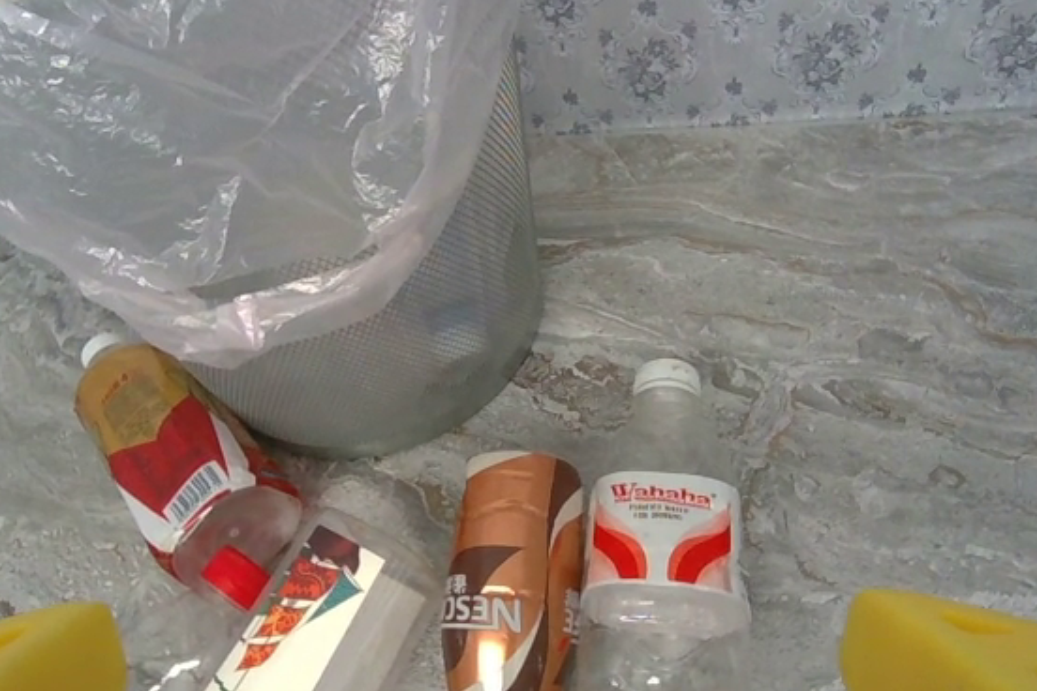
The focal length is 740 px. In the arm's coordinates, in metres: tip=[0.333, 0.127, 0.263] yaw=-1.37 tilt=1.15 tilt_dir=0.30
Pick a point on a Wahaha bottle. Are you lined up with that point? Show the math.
Wahaha bottle: pixel (664, 551)
Going straight down, the gripper lands: below the image
Offset right in the image ≈ 0.033 m
Offset up in the image ≈ 0.090 m
Image right, in the arm's axes = (cos(yaw), sin(yaw)) = (cos(-1.37), sin(-1.37)) = (0.199, -0.980)
Image up, in the arm's axes = (-sin(yaw), cos(yaw)) = (0.980, 0.199)
Move = offset right × image right + offset up × image up = 0.033 × (0.199, -0.980) + 0.090 × (0.980, 0.199) = (0.095, -0.014) m
Target = tip + move = (0.333, 0.127) + (0.095, -0.014) = (0.428, 0.113) m
Distance to move = √(0.095² + (-0.014)²) = 0.096 m
Lined up (within 0.02 m)? 0.096 ≥ 0.02, so no
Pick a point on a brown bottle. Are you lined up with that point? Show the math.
Brown bottle: pixel (500, 628)
Going straight down, the gripper lands: below the image
Offset right in the image ≈ -0.033 m
Offset up in the image ≈ 0.069 m
Image right, in the arm's axes = (cos(yaw), sin(yaw)) = (cos(-1.37), sin(-1.37)) = (0.199, -0.980)
Image up, in the arm's axes = (-sin(yaw), cos(yaw)) = (0.980, 0.199)
Move = offset right × image right + offset up × image up = -0.033 × (0.199, -0.980) + 0.069 × (0.980, 0.199) = (0.061, 0.046) m
Target = tip + move = (0.333, 0.127) + (0.061, 0.046) = (0.394, 0.173) m
Distance to move = √(0.061² + 0.046²) = 0.076 m
Lined up (within 0.02 m)? 0.076 ≥ 0.02, so no
